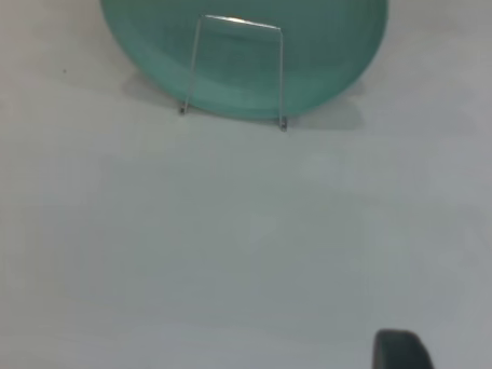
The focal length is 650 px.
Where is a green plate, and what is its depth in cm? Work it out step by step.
Pixel: (241, 15)
Endpoints: (115, 39), (382, 39)
Span in the image = 382 - 115 = 267 px
True span: about 21.1 cm
Distance from the camera = focal length * true span / span in the image = 650 * 21.1 / 267 = 51.4 cm
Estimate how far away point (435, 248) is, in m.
0.50
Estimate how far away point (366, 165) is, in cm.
53.3
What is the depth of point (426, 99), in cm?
57.3
